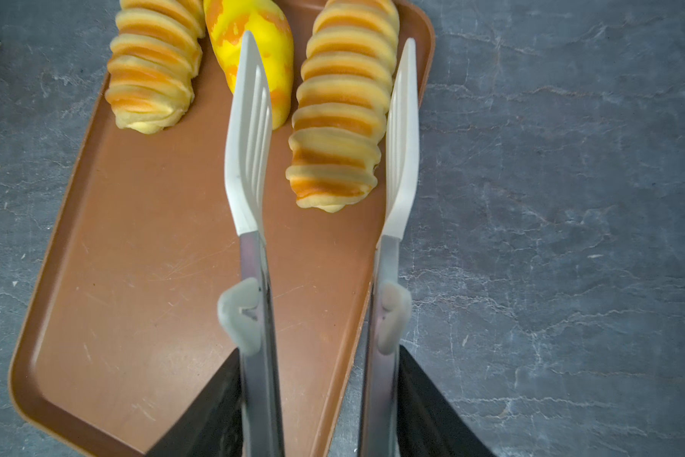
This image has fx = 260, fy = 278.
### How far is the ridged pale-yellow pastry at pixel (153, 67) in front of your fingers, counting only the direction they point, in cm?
15.7 cm

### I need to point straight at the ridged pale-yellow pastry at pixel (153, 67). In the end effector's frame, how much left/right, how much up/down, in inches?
left: 4.8 in and up: 3.8 in

